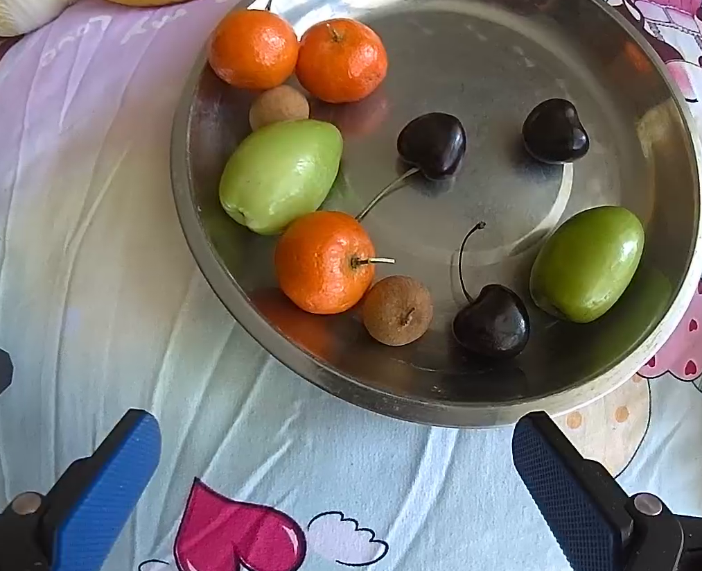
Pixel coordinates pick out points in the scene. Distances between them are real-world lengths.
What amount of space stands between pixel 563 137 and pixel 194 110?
6.11 inches

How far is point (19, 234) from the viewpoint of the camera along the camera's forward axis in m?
0.182

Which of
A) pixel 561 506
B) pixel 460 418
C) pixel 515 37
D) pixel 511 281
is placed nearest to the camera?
pixel 561 506

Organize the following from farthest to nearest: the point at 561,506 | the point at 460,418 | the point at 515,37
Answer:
the point at 515,37 → the point at 460,418 → the point at 561,506

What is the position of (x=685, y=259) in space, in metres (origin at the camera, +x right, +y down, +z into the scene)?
(0.139, -0.011, 0.136)

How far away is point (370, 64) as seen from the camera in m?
0.163

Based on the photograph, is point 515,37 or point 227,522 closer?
point 227,522

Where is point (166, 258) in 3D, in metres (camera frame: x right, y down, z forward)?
(-0.081, -0.012, 0.174)

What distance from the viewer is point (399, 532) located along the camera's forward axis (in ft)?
0.470

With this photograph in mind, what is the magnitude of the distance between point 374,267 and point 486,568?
0.132m

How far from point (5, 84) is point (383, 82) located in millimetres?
271

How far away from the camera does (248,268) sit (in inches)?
6.02

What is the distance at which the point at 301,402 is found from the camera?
0.158 meters

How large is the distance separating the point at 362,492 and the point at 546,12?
251 mm

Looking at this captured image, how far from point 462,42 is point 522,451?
7.68 inches

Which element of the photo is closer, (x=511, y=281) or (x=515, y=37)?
(x=511, y=281)

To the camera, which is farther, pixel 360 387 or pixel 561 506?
pixel 360 387

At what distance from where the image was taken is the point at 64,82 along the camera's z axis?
0.200m

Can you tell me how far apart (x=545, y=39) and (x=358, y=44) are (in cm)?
11.3

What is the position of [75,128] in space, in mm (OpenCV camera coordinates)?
(-156, -91, 194)

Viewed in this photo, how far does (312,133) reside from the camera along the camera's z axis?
15.4cm

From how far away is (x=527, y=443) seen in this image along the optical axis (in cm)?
9.6

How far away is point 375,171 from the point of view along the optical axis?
0.590 feet
